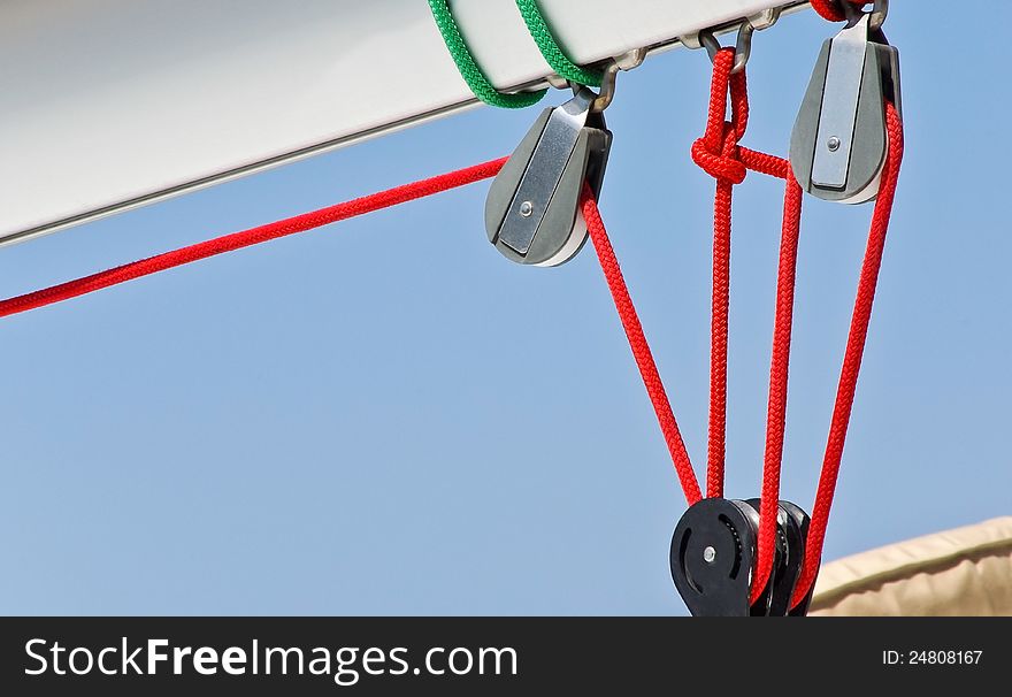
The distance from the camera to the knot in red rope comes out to 43.6 in.
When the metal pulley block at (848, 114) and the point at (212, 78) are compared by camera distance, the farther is the point at (212, 78).
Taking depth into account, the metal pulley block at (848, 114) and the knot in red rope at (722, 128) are 3.6 in apart.
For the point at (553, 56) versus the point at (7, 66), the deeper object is the point at (7, 66).
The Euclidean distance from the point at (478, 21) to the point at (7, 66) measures 13.6 in.
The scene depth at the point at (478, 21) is 44.7 in.
